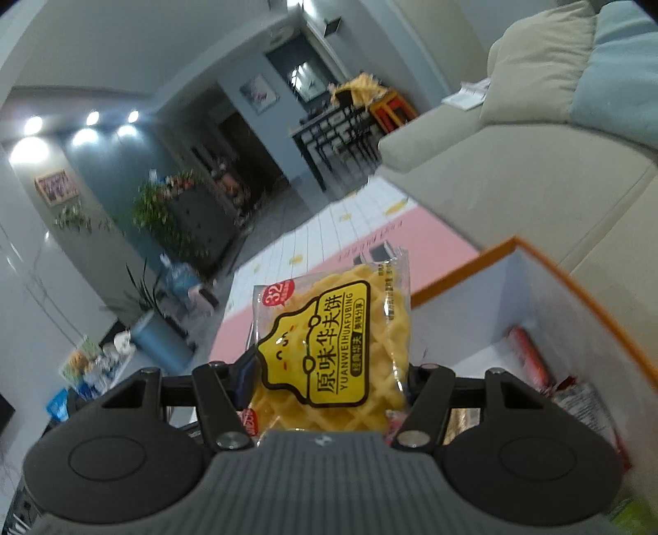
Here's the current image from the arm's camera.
Input: I need to know which of the orange box at (573, 287) and the spot at pixel (96, 162) is farther from the camera.
A) the spot at pixel (96, 162)
B) the orange box at (573, 287)
Output: A
Input: Which is more close to camera, the yellow waffle packet at (333, 346) or the red sausage stick at (529, 354)?
A) the red sausage stick
B) the yellow waffle packet
Output: B
Input: Depth to the spot at pixel (383, 108), please.
A) 414.0 cm
B) 243.7 cm
C) 143.5 cm
Output: B
